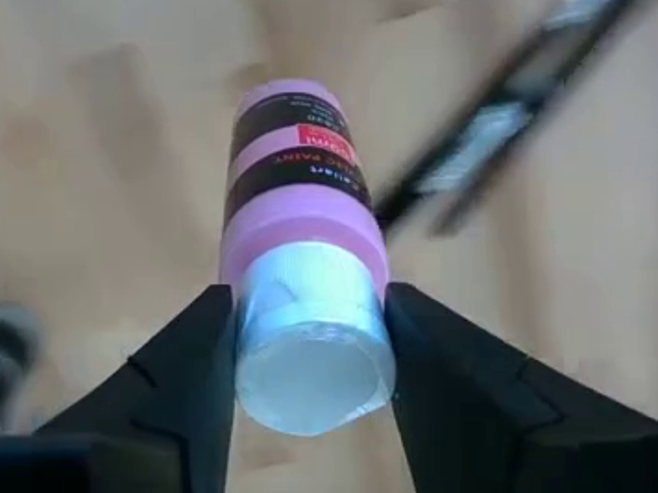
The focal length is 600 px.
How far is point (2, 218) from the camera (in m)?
0.243
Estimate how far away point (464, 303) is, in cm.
26.3
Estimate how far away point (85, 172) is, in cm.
23.5
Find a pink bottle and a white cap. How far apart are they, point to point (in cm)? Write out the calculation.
Pink bottle: pixel (302, 261), depth ~ 10.0 cm
White cap: pixel (315, 362), depth ~ 9.2 cm
Offset in the image plane ~ 1.5 cm
Depth offset = 10.0 - 9.2 = 0.8 cm
Total distance = sqrt(offset in the image plane**2 + depth offset**2) = sqrt(1.5**2 + 0.8**2) = 1.7 cm
